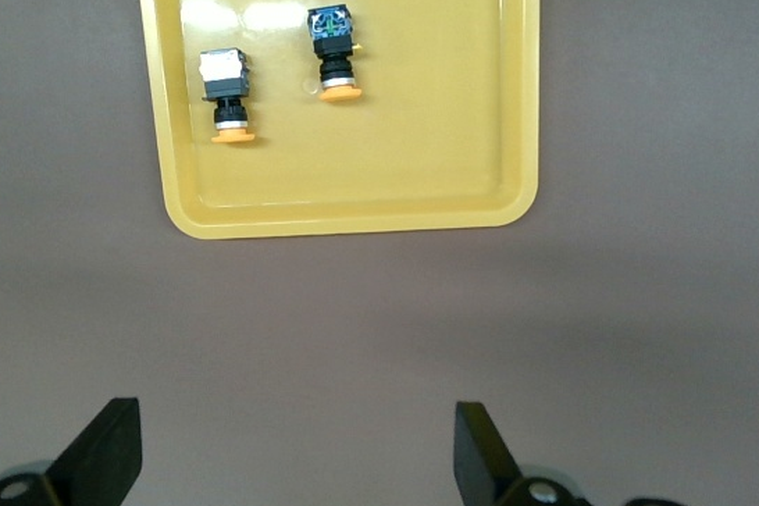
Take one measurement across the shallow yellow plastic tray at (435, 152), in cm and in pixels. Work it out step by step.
Physical size ≈ 33.5 cm
Opposite edges: (152, 90), (537, 60)
Size in pixels = sqrt((537 - 152)^2 + (90 - 60)^2) = 386 px
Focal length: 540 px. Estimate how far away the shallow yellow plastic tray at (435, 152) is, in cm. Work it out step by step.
Depth = focal length * physical size / size in pixels = 540 * 33.5 / 386 = 46.9 cm
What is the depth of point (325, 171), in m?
0.507
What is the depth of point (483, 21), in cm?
47.2
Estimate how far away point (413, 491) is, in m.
0.566
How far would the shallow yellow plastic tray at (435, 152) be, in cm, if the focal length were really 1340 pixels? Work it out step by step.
Depth = focal length * physical size / size in pixels = 1340 * 33.5 / 386 = 116.3 cm
